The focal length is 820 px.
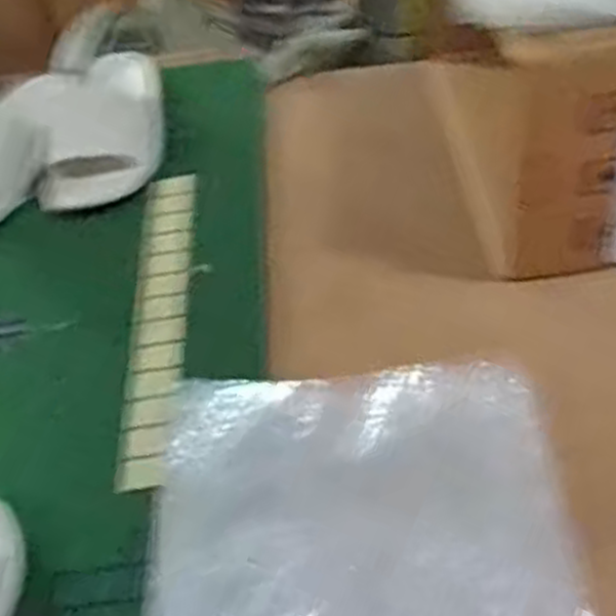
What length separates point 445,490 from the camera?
61.6 centimetres

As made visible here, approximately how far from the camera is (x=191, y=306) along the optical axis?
772mm

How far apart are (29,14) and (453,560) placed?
5.225 ft

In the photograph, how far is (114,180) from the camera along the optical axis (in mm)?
897

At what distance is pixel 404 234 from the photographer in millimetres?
854

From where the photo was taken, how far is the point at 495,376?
26.37 inches

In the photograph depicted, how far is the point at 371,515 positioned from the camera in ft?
2.023

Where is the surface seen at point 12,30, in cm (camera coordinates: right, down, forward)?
(-58.8, -56.0, 179.2)

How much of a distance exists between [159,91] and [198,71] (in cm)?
6.3

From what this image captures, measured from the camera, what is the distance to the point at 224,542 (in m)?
0.600

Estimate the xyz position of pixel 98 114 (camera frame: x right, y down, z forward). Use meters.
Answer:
(-0.227, -0.213, 0.963)

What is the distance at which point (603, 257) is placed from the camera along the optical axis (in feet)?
2.372

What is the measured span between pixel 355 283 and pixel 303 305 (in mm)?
59

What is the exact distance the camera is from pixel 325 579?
1.925 feet

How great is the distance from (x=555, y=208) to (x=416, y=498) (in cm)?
27.3

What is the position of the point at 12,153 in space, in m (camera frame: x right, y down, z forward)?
(-0.304, -0.160, 0.918)
